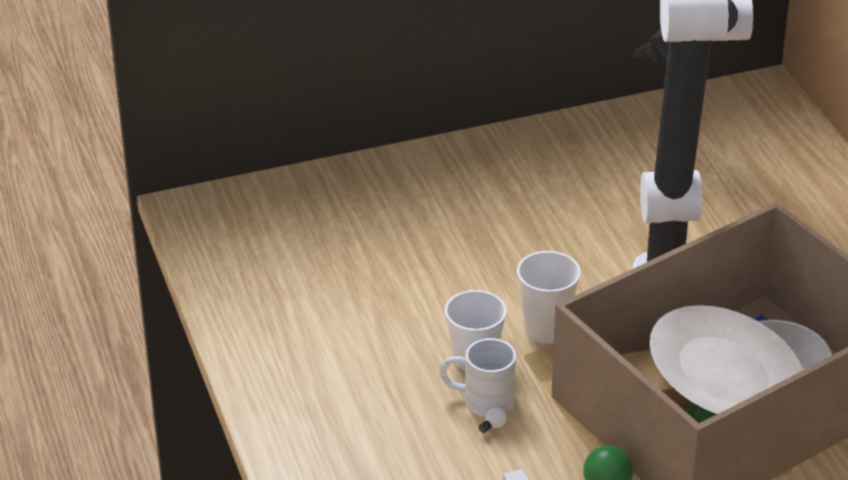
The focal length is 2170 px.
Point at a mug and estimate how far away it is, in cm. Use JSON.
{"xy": [486, 375], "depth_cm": 298.2}
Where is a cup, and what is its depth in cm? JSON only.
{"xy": [545, 290], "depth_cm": 307.4}
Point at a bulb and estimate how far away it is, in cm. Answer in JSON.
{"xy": [493, 419], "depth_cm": 299.5}
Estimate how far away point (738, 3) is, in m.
3.16
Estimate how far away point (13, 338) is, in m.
4.31
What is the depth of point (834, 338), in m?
3.12
